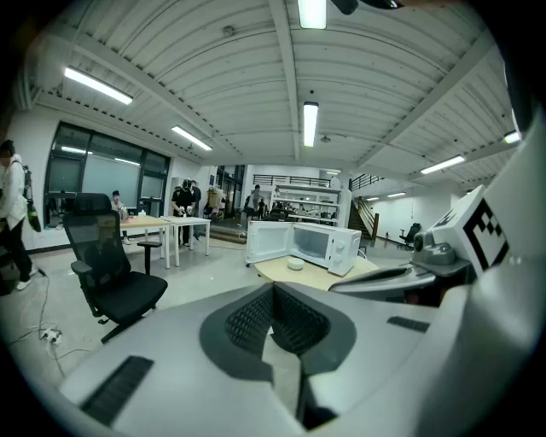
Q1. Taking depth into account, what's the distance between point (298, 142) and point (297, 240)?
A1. roughly 267.4 centimetres

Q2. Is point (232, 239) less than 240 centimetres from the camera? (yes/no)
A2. No

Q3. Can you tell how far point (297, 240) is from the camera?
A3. 104.1 centimetres, roughly.

